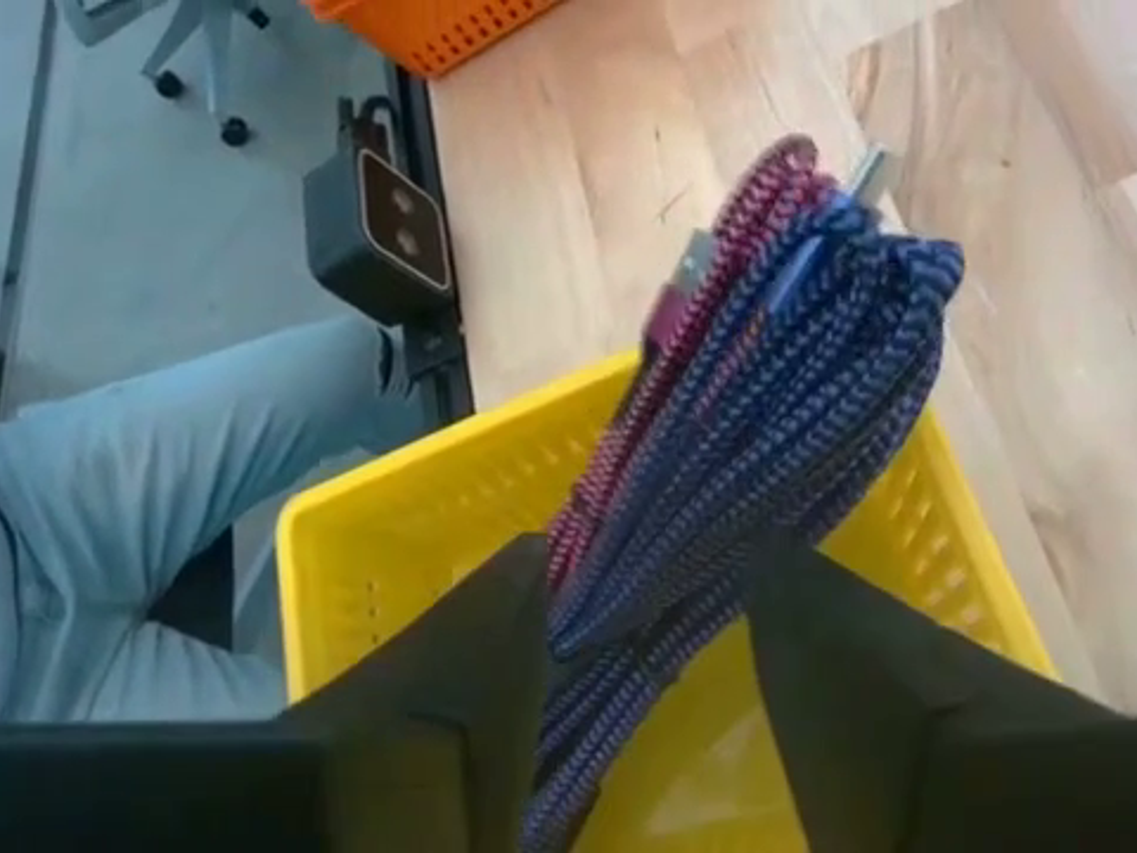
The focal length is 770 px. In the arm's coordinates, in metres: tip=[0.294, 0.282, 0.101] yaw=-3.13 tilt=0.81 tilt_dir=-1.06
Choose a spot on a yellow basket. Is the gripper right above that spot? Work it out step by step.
Yellow basket: pixel (396, 569)
Going straight down, the gripper lands at: (702, 583)
Error right in the image ~ -0.105 m
Error up in the image ~ 0.016 m
Image right, in the arm's axes = (cos(yaw), sin(yaw)) = (cos(-3.13), sin(-3.13)) = (-1.000, -0.012)
Image up, in the arm's axes = (-sin(yaw), cos(yaw)) = (0.012, -1.000)
Move = error right * image right + error up * image up = -0.105 * (-1.000, -0.012) + 0.016 * (0.012, -1.000) = (0.105, -0.015) m
Target = tip + move = (0.294, 0.282) + (0.105, -0.015) = (0.399, 0.267) m
Distance to move = sqrt(0.105**2 + (-0.015)**2) = 0.106 m
Lined up (within 0.02 m)? 0.106 >= 0.02, so no
